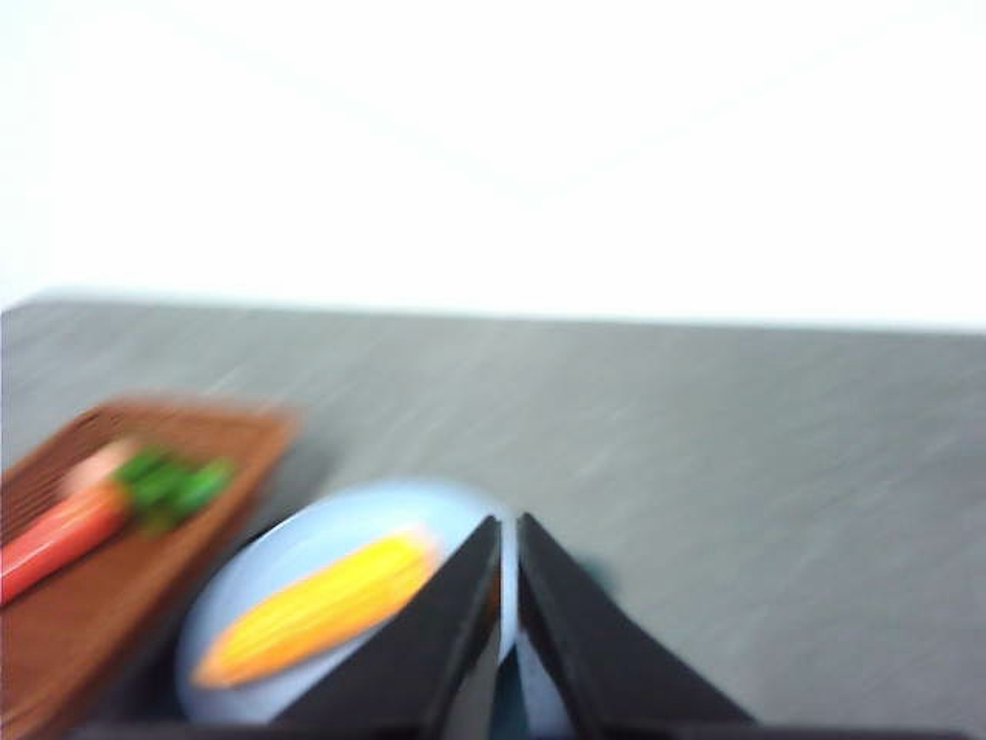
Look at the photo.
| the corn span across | 4.2 cm |
